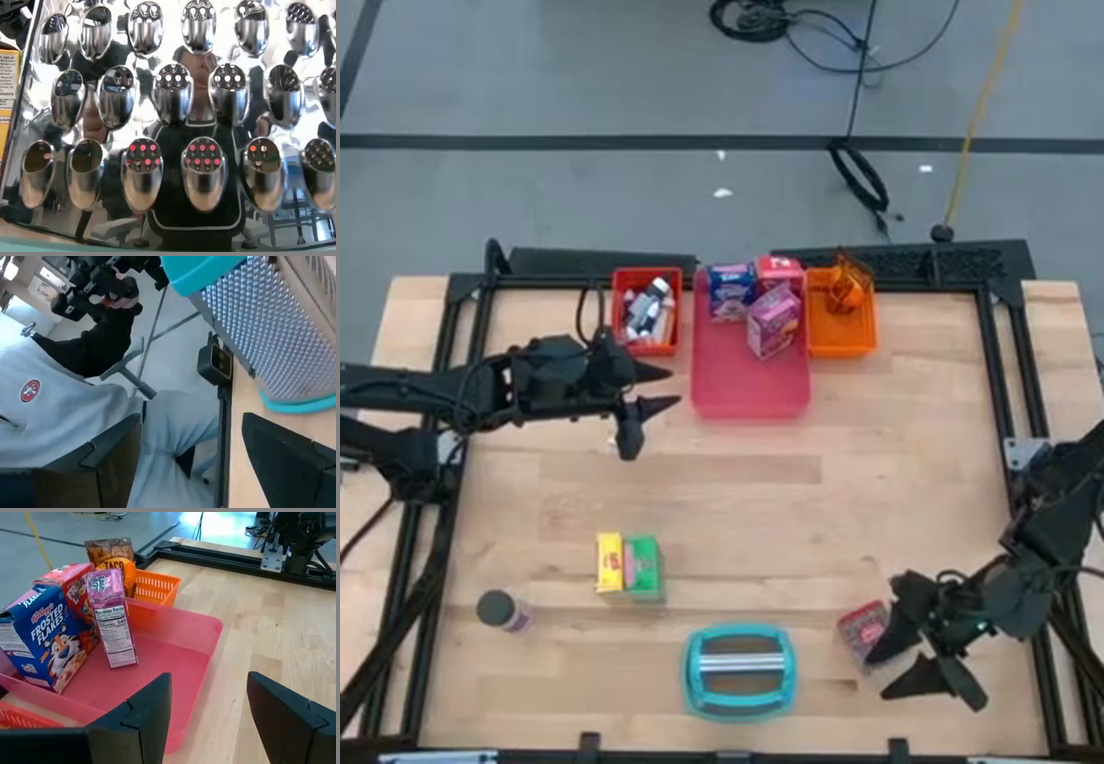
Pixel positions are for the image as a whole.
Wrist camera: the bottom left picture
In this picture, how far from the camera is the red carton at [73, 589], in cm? about 29.1 centimetres
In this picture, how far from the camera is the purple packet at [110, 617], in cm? about 26.1 centimetres
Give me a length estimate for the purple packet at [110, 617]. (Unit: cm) about 12.8 centimetres
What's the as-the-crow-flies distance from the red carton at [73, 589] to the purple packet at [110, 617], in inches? about 3.0 inches
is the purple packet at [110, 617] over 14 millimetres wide yes
